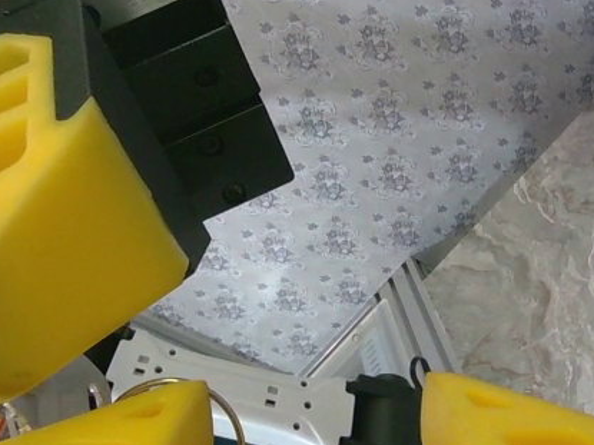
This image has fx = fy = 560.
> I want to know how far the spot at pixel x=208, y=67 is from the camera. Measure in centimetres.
13.6 centimetres
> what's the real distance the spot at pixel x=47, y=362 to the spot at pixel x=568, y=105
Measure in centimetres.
73.0 centimetres
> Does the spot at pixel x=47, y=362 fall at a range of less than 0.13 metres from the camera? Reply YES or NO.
YES
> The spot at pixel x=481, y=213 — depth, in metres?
0.742 metres
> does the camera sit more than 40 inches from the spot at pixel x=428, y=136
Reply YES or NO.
NO
